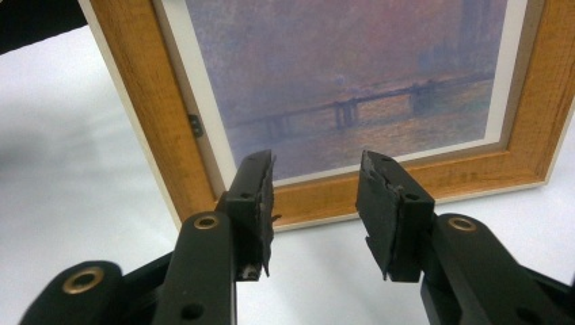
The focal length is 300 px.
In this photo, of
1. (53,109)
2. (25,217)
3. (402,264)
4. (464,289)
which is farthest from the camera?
(53,109)

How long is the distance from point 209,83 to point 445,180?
6.55 inches

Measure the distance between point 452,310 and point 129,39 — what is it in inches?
6.52

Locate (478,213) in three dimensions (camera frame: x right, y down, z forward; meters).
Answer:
(0.130, 0.035, 0.199)

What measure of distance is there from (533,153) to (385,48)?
12.5cm

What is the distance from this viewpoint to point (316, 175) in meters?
0.195

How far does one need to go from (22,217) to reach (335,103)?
0.261m

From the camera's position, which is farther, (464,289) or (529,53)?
(529,53)

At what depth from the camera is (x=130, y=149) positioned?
0.273 meters

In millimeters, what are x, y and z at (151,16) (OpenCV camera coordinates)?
(-66, -71, 143)

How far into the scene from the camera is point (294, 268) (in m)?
0.188

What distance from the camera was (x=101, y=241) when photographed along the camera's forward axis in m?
0.215

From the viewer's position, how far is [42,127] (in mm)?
305

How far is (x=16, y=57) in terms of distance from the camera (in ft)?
1.332

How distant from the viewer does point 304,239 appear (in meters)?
0.201

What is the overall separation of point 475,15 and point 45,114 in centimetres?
39.9

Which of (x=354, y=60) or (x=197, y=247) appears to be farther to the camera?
(x=354, y=60)

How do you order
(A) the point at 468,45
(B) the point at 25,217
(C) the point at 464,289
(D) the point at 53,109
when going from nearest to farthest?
(C) the point at 464,289
(A) the point at 468,45
(B) the point at 25,217
(D) the point at 53,109

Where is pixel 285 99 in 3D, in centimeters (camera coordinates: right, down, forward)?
(-0.1, -3.6, 17.0)

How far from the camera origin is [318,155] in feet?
0.618

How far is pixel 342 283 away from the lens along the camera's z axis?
180mm

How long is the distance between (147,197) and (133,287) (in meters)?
0.190

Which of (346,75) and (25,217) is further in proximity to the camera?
(25,217)
